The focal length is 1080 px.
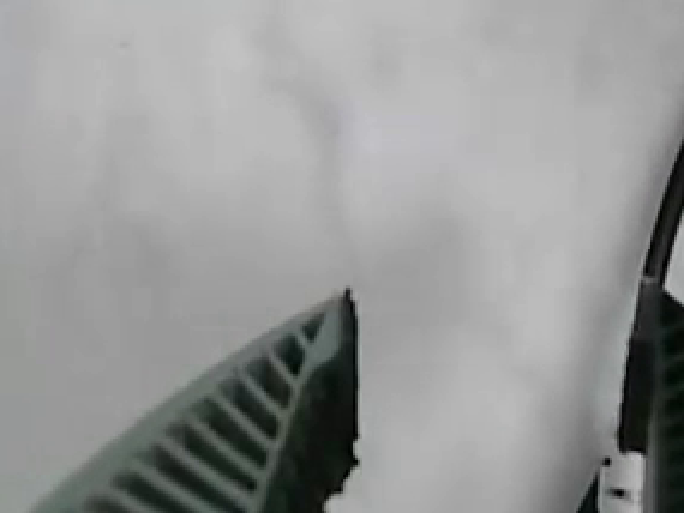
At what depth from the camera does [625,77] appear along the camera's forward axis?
15.6cm

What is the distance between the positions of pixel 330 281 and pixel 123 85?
0.046 m

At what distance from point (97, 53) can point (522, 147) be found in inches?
2.74

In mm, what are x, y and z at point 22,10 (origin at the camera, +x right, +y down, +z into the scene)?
(-52, -40, 178)

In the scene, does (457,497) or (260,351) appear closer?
(260,351)

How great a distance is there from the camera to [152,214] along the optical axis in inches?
6.77

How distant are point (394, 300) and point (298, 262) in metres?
0.016

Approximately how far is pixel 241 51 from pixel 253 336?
0.145ft

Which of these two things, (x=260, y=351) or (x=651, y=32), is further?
(x=651, y=32)

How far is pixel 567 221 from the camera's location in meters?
0.157

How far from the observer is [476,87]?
0.527 ft

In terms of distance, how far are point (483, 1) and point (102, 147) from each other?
6.4 cm

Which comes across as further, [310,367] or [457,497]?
[457,497]

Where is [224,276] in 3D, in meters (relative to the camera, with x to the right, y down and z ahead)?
(-0.018, 0.003, 0.169)

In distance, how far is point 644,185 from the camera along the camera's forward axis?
0.155 meters

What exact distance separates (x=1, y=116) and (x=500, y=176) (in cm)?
8.1

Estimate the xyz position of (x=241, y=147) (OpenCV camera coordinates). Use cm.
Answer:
(-1.6, -1.7, 16.9)

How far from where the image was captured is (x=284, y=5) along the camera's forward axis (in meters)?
0.168

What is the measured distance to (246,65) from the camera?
6.65 inches

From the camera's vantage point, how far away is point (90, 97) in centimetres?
17.5

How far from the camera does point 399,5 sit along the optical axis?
0.536ft
